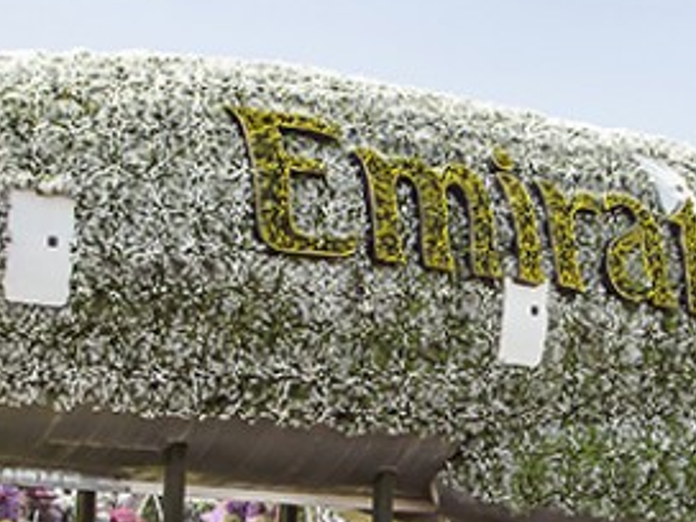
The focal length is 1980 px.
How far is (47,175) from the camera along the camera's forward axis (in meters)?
14.1

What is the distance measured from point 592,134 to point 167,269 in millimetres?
4683

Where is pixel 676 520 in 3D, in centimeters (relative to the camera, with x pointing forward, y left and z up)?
(1677, -281, -223)

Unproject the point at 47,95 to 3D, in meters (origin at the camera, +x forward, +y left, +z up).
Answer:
(14.40, 2.11, 1.17)

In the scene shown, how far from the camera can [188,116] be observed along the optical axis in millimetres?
14717

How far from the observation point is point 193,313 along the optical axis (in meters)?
14.4

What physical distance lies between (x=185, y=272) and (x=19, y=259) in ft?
3.85

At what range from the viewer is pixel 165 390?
47.6 ft

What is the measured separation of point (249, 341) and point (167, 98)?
1.87 m

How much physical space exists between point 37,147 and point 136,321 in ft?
4.60

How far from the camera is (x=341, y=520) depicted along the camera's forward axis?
2325 cm

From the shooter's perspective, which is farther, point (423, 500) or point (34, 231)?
point (423, 500)

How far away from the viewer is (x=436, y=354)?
15386 mm

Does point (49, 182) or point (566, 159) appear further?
point (566, 159)

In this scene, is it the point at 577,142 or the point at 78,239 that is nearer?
the point at 78,239

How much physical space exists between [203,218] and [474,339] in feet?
8.16

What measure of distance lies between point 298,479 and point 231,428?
57.2 inches

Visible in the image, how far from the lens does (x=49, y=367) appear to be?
14131mm

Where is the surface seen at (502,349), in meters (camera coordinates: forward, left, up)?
(15.68, -1.23, -0.70)

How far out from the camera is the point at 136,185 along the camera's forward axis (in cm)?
1428

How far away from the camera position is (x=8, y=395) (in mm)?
14032
